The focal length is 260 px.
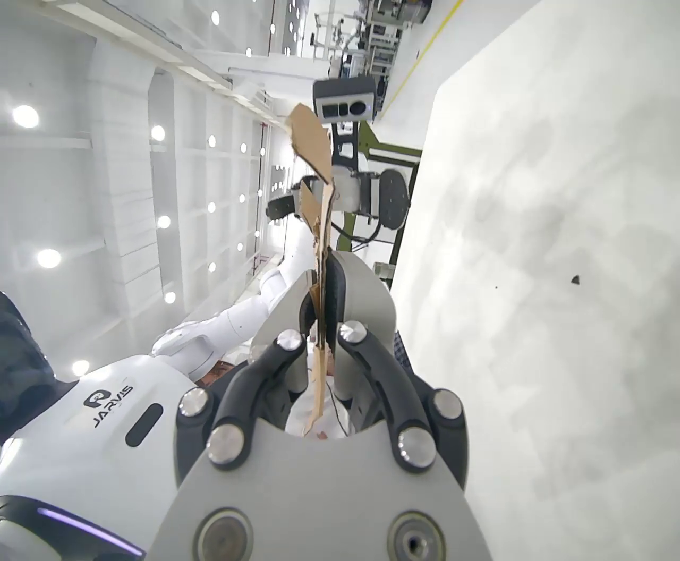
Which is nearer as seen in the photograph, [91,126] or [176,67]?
[91,126]

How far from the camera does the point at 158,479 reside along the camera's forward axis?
1.047ft

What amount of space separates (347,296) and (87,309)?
5.221m

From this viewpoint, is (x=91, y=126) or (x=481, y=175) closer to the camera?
(x=481, y=175)

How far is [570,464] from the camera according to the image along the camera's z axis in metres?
0.166

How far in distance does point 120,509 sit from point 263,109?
6.798 metres

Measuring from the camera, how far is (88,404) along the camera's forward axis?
0.333 m

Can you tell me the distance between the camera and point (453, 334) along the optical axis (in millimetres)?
378

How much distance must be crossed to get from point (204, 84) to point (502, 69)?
626.2cm

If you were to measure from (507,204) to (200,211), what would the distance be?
6.101 metres

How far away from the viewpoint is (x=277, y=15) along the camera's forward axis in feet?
16.766

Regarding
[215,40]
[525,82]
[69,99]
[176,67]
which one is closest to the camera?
[525,82]

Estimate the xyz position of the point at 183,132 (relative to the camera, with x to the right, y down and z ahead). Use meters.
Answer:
(-2.859, -2.609, 4.698)

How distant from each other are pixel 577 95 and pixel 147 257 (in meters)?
5.533

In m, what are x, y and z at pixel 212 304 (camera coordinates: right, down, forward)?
(-2.898, 0.862, 6.076)

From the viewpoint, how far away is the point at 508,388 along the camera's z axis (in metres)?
0.248

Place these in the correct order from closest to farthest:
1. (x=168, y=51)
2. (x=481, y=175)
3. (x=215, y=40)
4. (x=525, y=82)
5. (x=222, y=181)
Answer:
1. (x=525, y=82)
2. (x=481, y=175)
3. (x=168, y=51)
4. (x=215, y=40)
5. (x=222, y=181)

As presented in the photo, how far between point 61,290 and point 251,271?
4254 mm

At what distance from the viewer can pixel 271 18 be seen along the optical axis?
17.200 feet

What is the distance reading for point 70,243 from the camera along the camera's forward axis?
11.184 feet

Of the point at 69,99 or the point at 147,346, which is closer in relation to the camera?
the point at 69,99

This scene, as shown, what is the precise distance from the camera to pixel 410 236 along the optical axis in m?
0.661

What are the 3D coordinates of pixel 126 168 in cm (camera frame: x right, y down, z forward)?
(-327.8, -159.4, 385.5)
